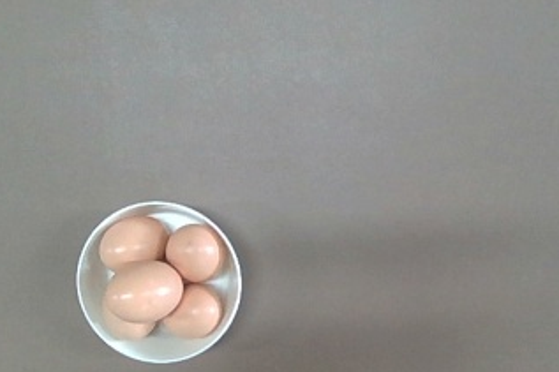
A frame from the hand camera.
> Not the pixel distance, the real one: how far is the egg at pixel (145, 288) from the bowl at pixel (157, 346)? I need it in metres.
Approximately 0.059 metres.
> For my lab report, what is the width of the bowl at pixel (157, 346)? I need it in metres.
Probably around 0.119 metres.
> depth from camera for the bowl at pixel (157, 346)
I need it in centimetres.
50.7 centimetres or so.
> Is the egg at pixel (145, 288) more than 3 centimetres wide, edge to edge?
yep
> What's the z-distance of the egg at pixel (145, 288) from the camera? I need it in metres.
0.470 metres from the camera.
